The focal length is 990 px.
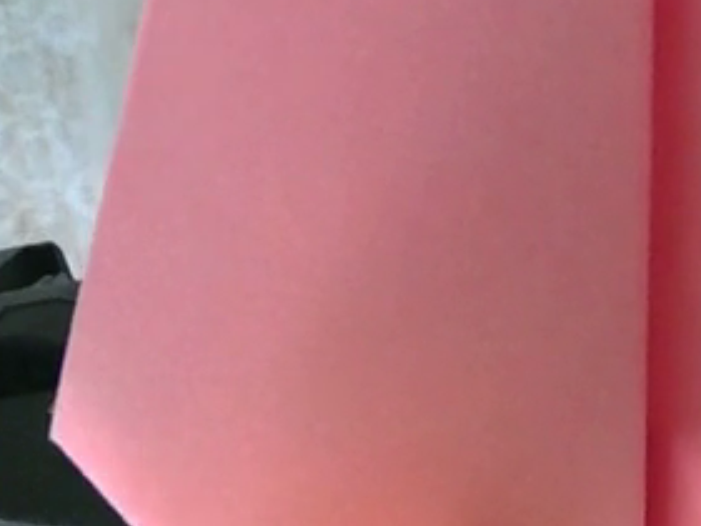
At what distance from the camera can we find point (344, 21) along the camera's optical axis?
0.091 metres

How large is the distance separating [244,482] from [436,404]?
21mm

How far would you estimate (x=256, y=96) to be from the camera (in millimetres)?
94

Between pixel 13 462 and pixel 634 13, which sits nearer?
pixel 634 13

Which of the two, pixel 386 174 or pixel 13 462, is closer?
pixel 386 174

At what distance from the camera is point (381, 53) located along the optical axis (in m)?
0.090

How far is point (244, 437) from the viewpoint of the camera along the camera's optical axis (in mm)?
100

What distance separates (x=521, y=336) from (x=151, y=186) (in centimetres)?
3.9

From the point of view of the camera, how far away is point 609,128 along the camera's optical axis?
9.0cm

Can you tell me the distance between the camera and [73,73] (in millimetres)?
304

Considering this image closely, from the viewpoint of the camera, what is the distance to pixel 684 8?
92mm

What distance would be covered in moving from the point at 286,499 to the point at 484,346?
0.083ft

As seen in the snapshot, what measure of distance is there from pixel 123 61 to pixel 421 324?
186 millimetres

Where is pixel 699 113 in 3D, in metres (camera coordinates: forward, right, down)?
(0.093, 0.034, -0.015)

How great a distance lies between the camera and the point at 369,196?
0.092 m

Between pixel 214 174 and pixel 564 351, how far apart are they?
0.037 meters

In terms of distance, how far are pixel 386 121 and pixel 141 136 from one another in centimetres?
2.5

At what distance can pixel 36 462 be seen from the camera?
4.51 inches

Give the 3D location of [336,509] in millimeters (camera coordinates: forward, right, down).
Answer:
(99, -1, 24)

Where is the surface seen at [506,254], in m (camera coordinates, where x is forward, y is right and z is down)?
(0.092, 0.015, -0.001)
